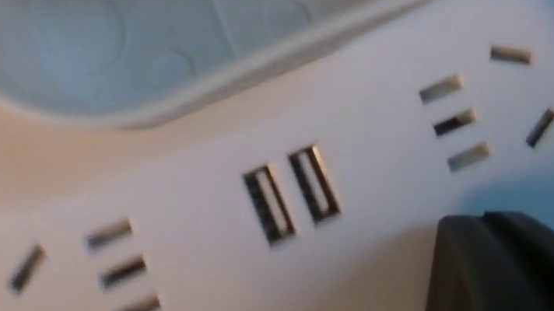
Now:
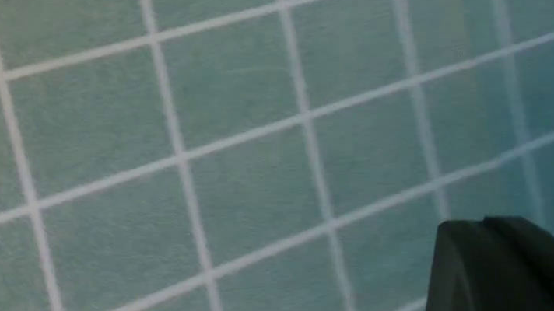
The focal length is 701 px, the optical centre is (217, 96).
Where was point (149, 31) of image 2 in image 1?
out of view
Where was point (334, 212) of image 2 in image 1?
out of view
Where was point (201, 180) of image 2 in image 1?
out of view
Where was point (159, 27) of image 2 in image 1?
out of view
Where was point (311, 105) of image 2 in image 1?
out of view
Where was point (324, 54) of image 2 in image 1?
out of view
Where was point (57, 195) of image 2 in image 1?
out of view
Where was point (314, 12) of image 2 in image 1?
out of view
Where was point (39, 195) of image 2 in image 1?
out of view
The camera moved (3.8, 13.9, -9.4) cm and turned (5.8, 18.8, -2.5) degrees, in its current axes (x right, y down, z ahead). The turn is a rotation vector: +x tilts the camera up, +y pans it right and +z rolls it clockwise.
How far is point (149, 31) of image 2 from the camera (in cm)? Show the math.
In image 1: out of view, so can't triangulate
Depth by eye ≈ 21.7 cm
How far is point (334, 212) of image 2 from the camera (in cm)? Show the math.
In image 1: out of view, so can't triangulate
Depth by eye ≈ 24.3 cm
